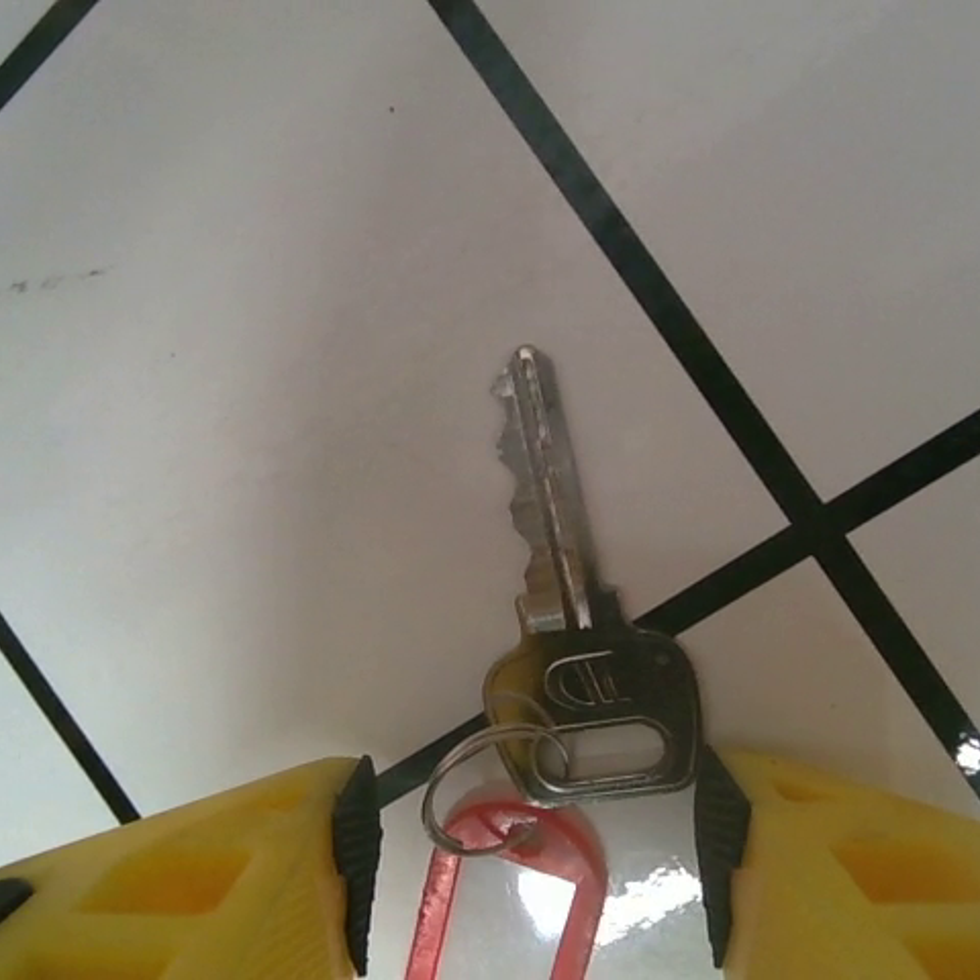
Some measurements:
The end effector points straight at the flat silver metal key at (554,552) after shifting 0.2 cm to the right and 2.5 cm up.
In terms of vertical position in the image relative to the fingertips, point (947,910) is further down.
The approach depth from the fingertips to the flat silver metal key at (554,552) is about 1.2 cm.
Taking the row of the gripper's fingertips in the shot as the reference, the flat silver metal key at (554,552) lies above it.
